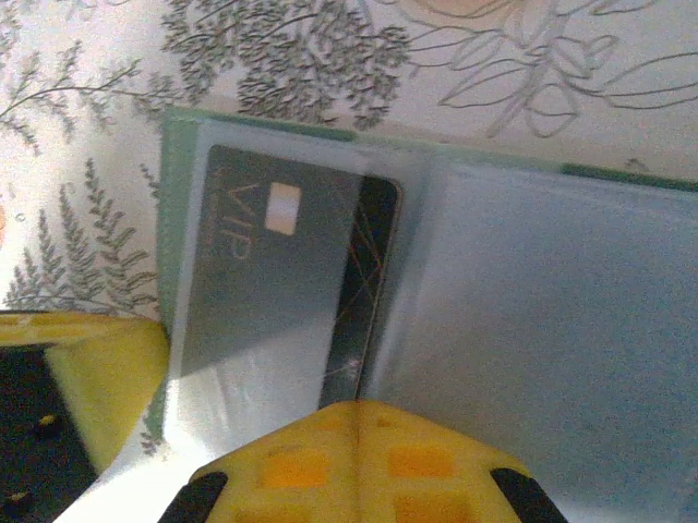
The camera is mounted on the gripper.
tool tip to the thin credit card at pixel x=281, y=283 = 3.7 cm.
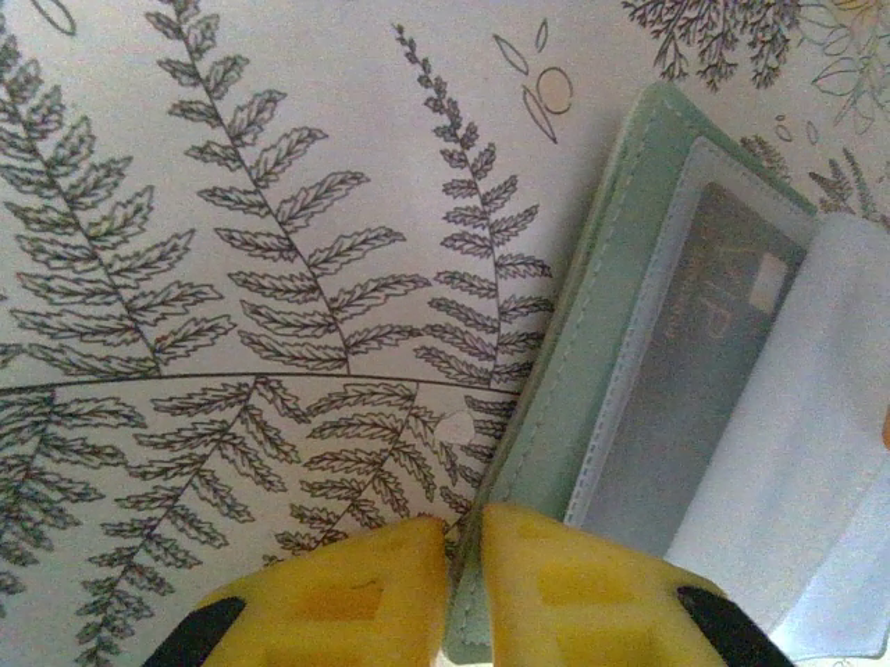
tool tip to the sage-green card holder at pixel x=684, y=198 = 7.0 cm.
